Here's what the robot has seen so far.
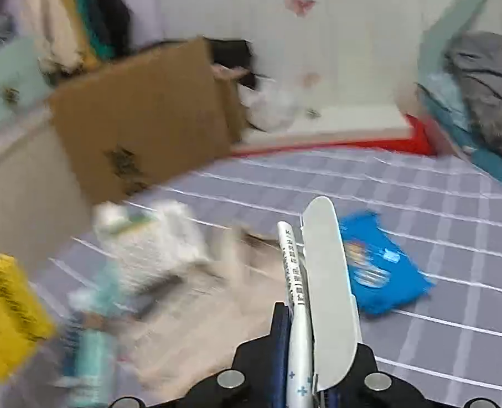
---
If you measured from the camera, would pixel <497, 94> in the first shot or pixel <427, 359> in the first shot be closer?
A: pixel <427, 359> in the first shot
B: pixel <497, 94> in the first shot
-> A: pixel <427, 359> in the first shot
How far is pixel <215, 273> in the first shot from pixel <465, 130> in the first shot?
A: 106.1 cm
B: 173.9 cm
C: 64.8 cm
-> A: 106.1 cm
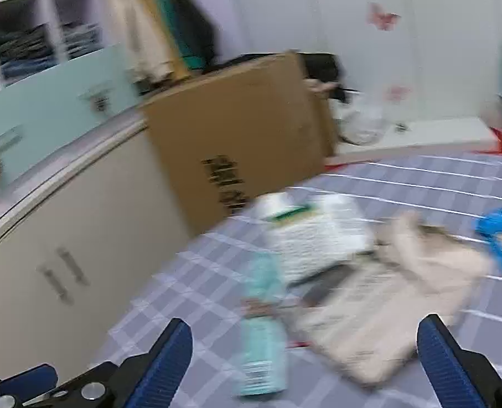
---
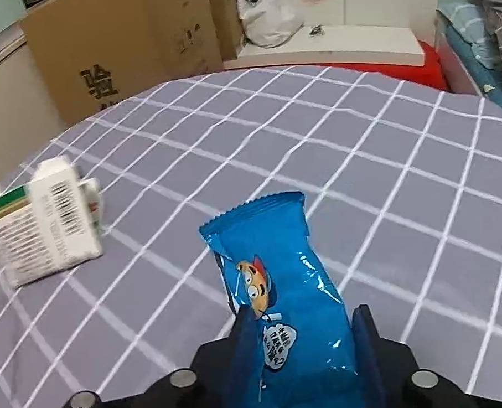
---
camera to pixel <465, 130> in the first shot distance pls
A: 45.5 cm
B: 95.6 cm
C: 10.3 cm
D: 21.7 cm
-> B: 95.6 cm
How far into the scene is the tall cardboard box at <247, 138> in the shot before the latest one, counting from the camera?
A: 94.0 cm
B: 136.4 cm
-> A: 94.0 cm
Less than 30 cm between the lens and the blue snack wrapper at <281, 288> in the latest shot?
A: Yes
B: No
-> A: Yes
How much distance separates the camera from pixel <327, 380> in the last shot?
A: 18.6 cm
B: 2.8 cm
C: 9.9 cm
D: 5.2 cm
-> C: 9.9 cm
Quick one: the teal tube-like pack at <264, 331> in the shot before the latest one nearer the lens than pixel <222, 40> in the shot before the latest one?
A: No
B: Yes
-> B: Yes
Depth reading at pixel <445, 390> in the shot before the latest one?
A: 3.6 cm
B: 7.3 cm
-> B: 7.3 cm
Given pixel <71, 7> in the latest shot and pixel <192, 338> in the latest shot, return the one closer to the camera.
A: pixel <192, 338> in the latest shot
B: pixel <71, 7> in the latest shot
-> A: pixel <192, 338> in the latest shot
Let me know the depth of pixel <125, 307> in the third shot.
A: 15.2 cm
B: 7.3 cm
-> A: 15.2 cm
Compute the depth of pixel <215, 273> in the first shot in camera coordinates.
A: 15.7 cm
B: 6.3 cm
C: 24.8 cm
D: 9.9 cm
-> C: 24.8 cm
